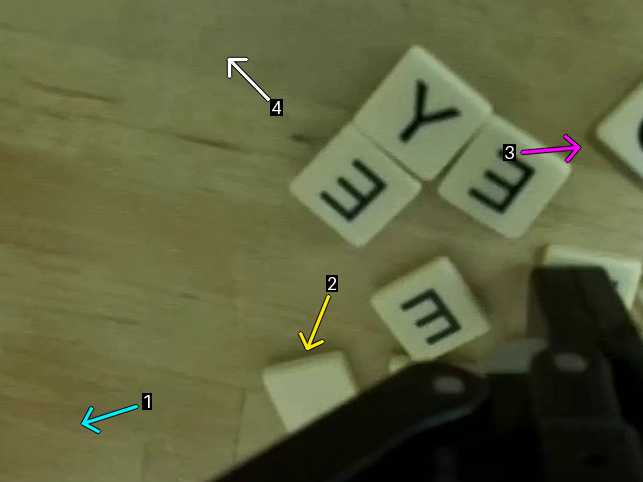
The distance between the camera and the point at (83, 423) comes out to 8 in.
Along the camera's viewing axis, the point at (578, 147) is 6 in out.
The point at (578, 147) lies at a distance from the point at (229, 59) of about 3 in.
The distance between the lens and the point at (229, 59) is 6 in.
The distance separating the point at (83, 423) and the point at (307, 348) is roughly 2 in.
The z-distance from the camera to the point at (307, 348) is 7 in.
